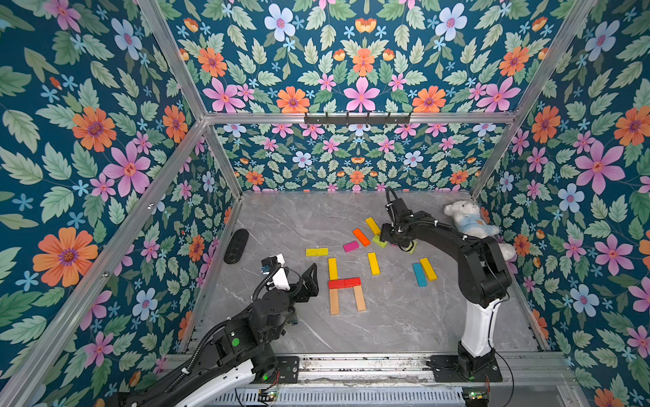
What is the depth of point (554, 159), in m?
0.802
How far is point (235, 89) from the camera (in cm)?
87.6
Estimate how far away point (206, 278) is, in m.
0.998
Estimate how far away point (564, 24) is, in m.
0.733
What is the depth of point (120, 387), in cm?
62.4
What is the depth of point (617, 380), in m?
0.633
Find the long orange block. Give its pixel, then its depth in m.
(356, 232), 1.074 m
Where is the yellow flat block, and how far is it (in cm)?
(323, 251), 101.0 cm
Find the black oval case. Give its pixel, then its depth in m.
(237, 244), 1.006 m
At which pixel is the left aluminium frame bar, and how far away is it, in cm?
(67, 317), 47.6 cm
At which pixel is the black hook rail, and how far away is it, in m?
(368, 119), 0.938 m
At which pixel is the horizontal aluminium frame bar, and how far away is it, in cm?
(207, 118), 95.1 cm
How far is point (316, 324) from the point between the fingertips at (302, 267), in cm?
25.9
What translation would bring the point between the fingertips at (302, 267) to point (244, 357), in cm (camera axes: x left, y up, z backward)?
8.5, -14.1, 20.6
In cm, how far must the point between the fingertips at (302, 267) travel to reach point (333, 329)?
27.5
